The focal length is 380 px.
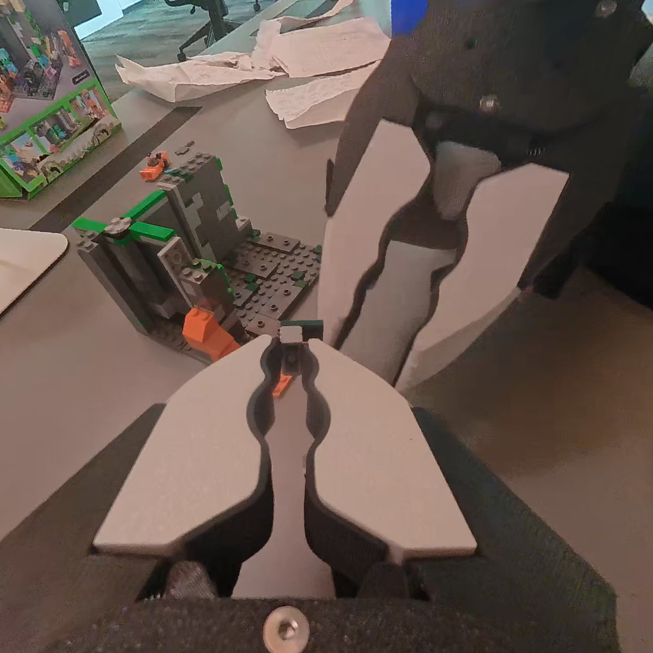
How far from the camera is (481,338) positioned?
23.8cm

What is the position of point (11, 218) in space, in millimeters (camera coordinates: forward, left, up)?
(406, 352, 116)

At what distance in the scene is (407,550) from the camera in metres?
0.060

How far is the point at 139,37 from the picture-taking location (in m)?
4.087

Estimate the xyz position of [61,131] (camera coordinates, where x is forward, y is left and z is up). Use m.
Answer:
(0.462, 0.324, 0.230)

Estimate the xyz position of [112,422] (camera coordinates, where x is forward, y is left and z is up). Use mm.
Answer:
(217, 133, -61)

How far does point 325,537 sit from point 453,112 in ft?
0.495

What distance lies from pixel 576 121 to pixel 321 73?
546 mm

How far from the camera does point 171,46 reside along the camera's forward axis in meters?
3.655

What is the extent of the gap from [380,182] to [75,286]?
284 millimetres

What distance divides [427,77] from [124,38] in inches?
211.01

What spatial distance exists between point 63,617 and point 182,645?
1.9 cm

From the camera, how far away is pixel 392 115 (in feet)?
0.520

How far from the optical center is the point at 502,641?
0.046 metres

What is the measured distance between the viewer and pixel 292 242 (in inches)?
12.22

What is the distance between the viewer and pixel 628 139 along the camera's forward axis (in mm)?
143

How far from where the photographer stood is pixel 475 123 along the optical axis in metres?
0.154
